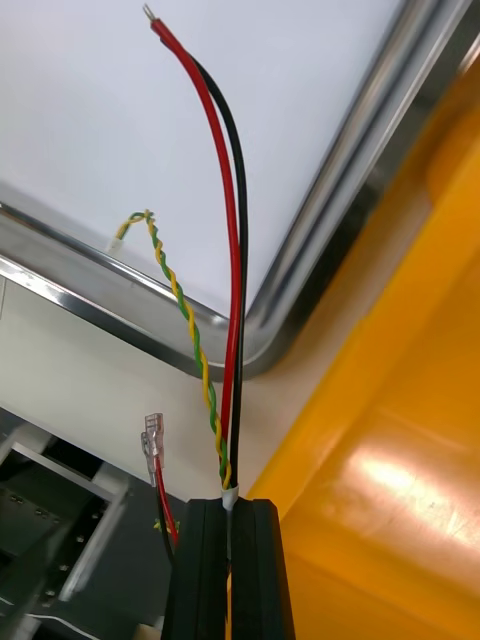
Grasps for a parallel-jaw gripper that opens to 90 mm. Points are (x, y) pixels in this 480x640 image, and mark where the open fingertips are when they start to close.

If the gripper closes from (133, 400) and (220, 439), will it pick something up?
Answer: No

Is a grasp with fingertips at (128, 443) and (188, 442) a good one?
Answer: Yes

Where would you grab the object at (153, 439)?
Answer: [[134, 461], [184, 462]]

